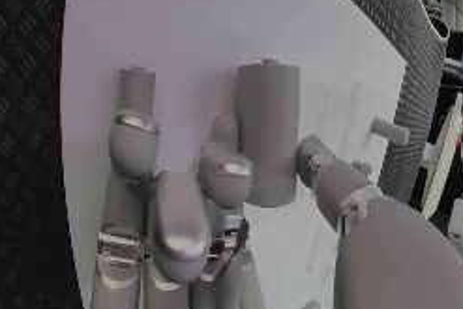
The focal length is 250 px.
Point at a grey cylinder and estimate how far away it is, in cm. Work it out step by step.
Pixel: (267, 92)
Opposite edges: (240, 133), (297, 133)
Apparent size = 297 − 240 = 57 px
Physical size ≈ 2.9 cm
Depth = focal length × physical size / apparent size = 250 × 2.9 / 57 = 12.7 cm
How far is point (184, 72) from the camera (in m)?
0.110
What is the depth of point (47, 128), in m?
0.077
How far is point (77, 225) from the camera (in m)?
0.093
